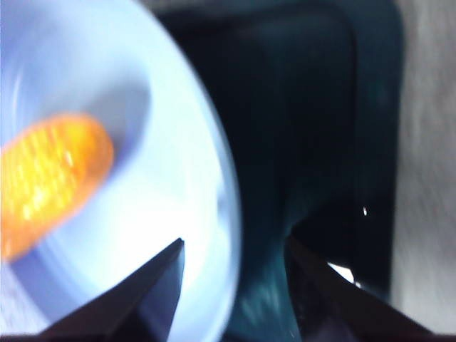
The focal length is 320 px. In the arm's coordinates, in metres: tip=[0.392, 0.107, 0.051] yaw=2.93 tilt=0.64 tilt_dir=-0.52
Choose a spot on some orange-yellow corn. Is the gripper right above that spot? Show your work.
Orange-yellow corn: pixel (54, 165)
Where the gripper would land: (255, 235)
Gap right in the image ~ -0.069 m
Gap up in the image ~ 0.028 m
Image right, in the arm's axes = (cos(yaw), sin(yaw)) = (cos(2.93), sin(2.93)) = (-0.978, 0.210)
Image up, in the arm's axes = (-sin(yaw), cos(yaw)) = (-0.210, -0.978)
Move = gap right * image right + gap up * image up = -0.069 * (-0.978, 0.210) + 0.028 * (-0.210, -0.978) = (0.062, -0.042) m
New position = tip + move = (0.392, 0.107) + (0.062, -0.042) = (0.454, 0.065) m
Distance to move = sqrt(0.062**2 + (-0.042)**2) = 0.075 m
Lined up (within 0.02 m)? 0.075 >= 0.02, so no
